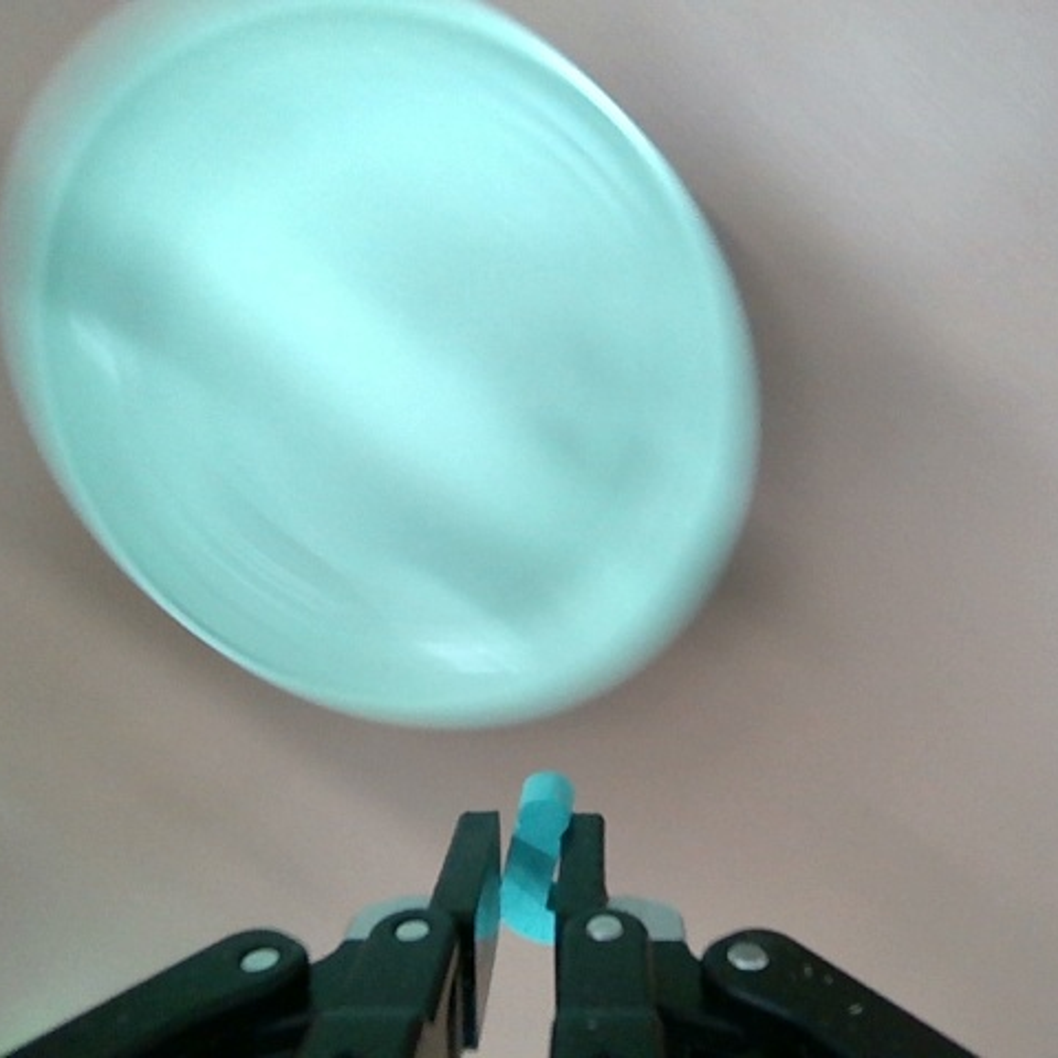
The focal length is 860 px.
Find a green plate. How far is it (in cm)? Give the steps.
Pixel: (201, 289)
Endpoints: (9, 363), (752, 363)
Span in pixels = 752 - 9 = 743 px
Physical span: about 22.8 cm
Distance = focal length * physical span / span in pixels = 860 * 22.8 / 743 = 26.4 cm
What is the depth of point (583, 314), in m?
0.23
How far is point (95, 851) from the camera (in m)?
0.36
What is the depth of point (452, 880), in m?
0.13
